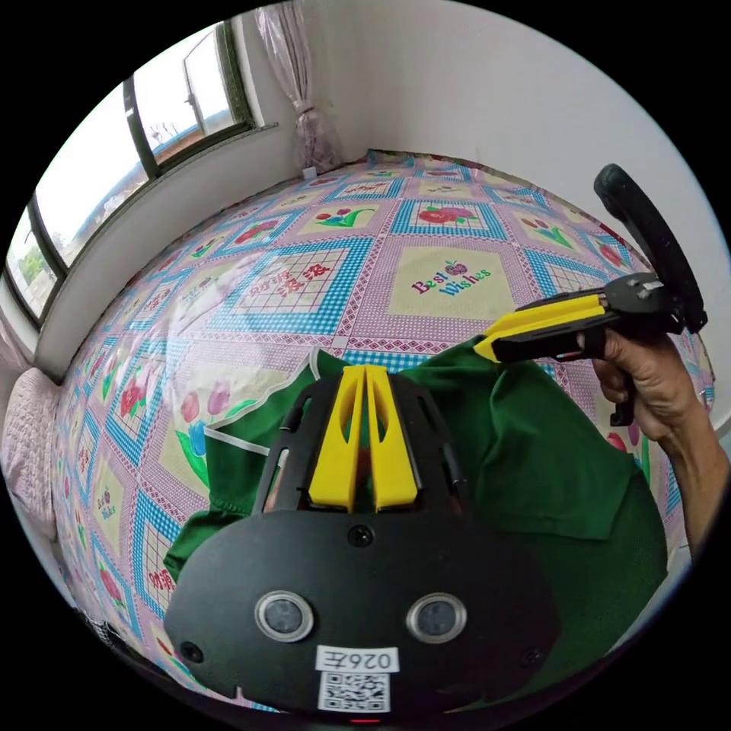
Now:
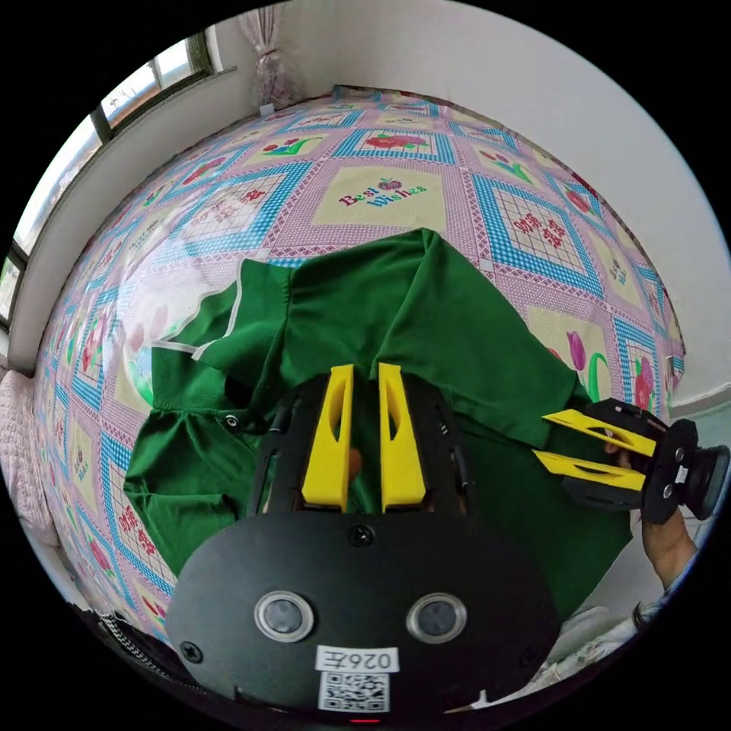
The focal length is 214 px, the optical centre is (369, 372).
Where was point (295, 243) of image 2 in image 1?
[374, 334]
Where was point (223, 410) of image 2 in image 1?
hidden
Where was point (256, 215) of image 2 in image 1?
[325, 296]
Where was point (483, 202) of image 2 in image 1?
[542, 282]
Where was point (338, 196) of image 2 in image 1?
[409, 282]
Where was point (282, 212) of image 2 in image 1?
[353, 295]
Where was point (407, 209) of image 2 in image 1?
[479, 298]
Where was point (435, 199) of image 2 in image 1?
[501, 285]
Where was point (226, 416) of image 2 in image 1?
hidden
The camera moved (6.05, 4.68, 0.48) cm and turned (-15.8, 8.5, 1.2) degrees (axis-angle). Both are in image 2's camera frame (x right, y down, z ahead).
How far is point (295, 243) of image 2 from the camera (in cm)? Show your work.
In image 1: (374, 334)
Lens distortion: too large to triangulate
Estimated depth ≈ 23.4 cm
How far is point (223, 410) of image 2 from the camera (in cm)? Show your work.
In image 1: hidden, so can't triangulate
Estimated depth ≈ 16.6 cm
